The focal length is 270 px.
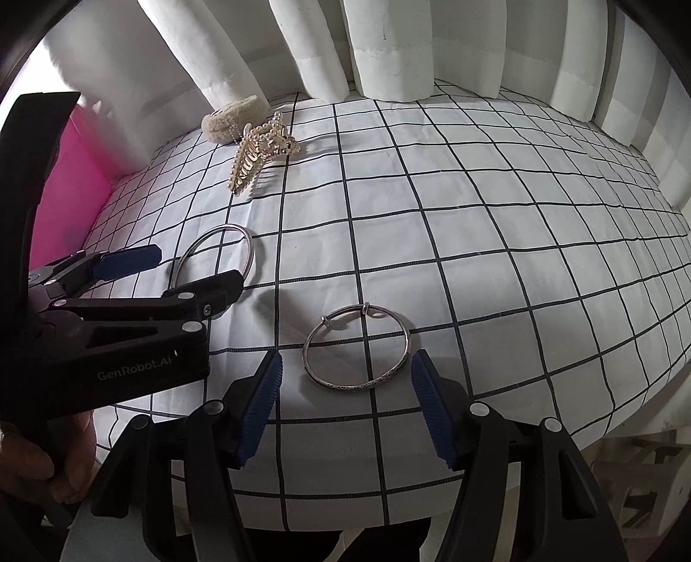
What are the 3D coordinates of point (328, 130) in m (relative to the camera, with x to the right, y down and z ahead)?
(-0.017, -0.163, 0.226)

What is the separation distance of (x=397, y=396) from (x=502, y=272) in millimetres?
94

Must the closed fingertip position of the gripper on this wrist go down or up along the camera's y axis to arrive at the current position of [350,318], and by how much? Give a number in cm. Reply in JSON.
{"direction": "up", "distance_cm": 2.5}

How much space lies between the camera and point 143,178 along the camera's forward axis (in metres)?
0.274

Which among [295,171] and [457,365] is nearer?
[457,365]

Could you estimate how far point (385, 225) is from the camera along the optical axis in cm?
16.4

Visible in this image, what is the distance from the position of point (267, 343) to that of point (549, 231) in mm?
201

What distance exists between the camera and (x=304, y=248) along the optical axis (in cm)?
16.5

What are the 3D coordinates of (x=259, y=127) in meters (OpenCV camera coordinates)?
(-0.077, -0.150, 0.196)

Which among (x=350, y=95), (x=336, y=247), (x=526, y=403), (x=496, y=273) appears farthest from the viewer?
(x=350, y=95)

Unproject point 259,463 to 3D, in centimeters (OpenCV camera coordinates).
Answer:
(-4.3, 8.5, 11.1)

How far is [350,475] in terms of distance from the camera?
0.343ft

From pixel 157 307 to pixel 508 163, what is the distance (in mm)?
259

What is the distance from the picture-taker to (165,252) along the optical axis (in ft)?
0.619

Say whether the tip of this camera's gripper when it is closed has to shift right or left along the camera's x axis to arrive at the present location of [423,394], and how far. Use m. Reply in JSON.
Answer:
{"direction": "right", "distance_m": 0.029}

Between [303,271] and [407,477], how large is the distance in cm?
12.6

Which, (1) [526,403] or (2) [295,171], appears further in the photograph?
(2) [295,171]

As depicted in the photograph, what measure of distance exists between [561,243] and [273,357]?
195mm

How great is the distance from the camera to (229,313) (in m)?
0.152

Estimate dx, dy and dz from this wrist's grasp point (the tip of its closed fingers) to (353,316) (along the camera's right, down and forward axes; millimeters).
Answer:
(3, -25, 12)

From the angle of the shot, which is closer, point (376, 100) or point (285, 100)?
point (376, 100)

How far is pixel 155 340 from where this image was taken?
6.7 cm

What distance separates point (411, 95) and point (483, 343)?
0.264 metres

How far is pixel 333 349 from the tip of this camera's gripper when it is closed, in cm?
1.3

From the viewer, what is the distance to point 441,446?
7.1 cm

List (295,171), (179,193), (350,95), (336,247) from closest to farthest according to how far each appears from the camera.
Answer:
1. (336,247)
2. (295,171)
3. (179,193)
4. (350,95)

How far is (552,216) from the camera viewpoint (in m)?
0.149
